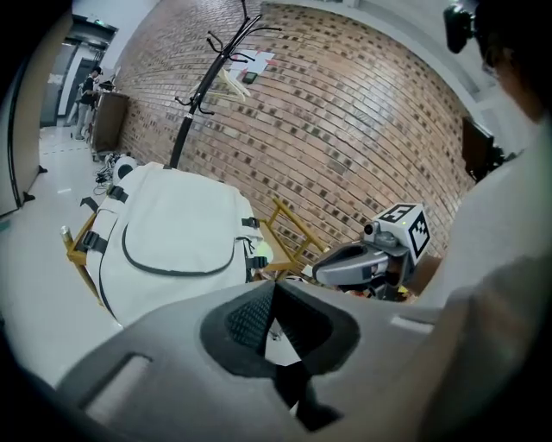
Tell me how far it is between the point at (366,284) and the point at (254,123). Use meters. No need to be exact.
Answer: roughly 1.00 m
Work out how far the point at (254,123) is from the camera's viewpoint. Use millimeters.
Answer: About 760 mm.
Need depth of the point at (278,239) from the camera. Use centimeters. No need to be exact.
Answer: About 59 cm from the camera.
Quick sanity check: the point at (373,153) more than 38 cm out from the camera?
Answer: Yes.
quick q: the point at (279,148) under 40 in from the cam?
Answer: Yes.
